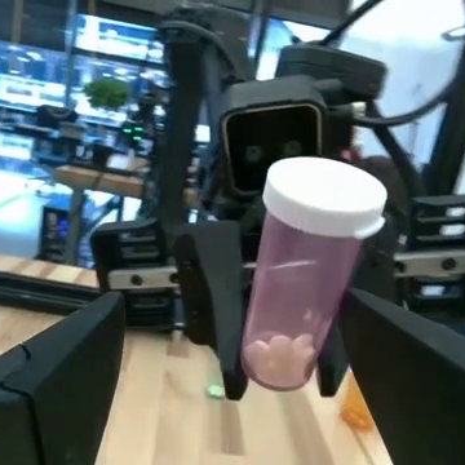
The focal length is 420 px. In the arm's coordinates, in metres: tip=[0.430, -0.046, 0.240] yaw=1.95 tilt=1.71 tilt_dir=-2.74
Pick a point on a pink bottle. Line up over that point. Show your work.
Pink bottle: at (324, 198)
Spot straight below the gripper: (231, 309)
Error right in the picture: about 0.012 m
Error up in the picture: about -0.013 m (measured in the arm's xy plane; from this camera angle, the point appears above the landing spot)
Picture right, in the arm's axes = (cos(yaw), sin(yaw)) = (cos(1.95), sin(1.95)) = (-0.370, 0.929)
Picture up, in the arm's axes = (-sin(yaw), cos(yaw)) = (-0.929, -0.370)
Move = error right * picture right + error up * picture up = 0.012 * (-0.370, 0.929) + (-0.013) * (-0.929, -0.370) = (0.008, 0.016) m
Goal = tip + move = (0.430, -0.046) + (0.008, 0.016) = (0.438, -0.030) m
Distance to move = sqrt(0.008^2 + 0.016^2) = 0.018 m
Already lined up (within 0.02 m)? 0.018 < 0.02, so yes
